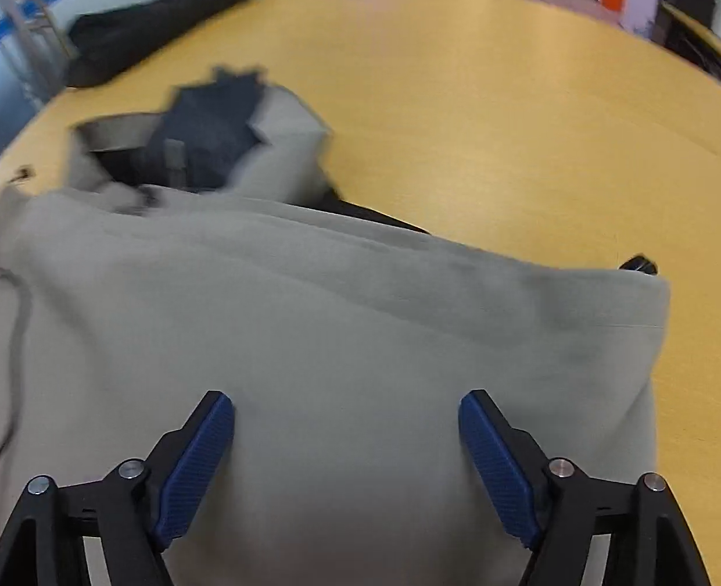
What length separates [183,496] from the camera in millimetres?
70

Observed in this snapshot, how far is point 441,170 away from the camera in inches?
8.44

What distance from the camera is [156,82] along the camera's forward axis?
0.41m

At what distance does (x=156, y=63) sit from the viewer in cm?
46.6

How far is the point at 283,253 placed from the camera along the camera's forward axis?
155 millimetres

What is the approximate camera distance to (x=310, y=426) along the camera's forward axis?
0.12 meters

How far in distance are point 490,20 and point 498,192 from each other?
38.7 cm

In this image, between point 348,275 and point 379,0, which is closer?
point 348,275

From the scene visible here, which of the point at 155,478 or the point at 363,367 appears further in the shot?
the point at 363,367

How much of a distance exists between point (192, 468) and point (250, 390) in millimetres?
49

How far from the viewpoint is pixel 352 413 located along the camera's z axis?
12.3cm

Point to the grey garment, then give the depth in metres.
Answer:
(305, 336), 0.138 metres

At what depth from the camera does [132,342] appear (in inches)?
5.44

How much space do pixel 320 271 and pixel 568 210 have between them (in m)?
0.15

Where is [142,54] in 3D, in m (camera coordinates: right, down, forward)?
(-0.370, -0.417, 0.430)

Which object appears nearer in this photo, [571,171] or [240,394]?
[240,394]

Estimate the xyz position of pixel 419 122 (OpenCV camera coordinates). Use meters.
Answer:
(0.045, -0.127, 0.244)

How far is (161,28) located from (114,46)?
9.2 cm
